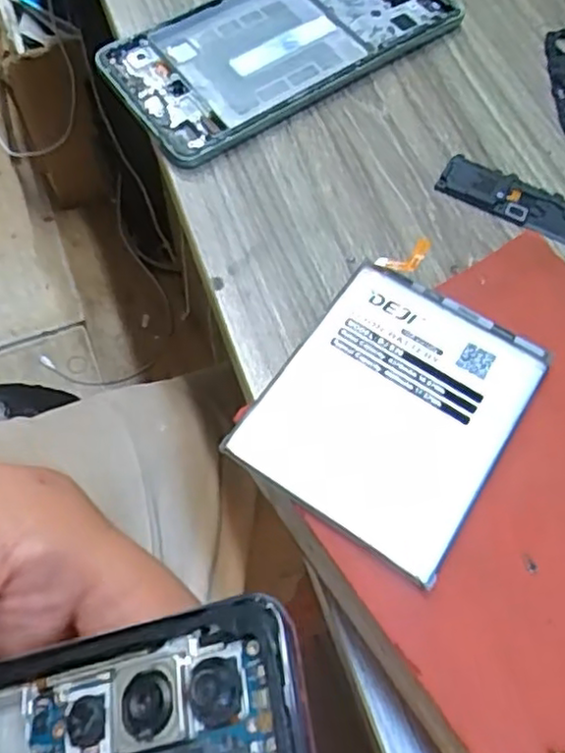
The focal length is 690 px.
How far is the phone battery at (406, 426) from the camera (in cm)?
18.6
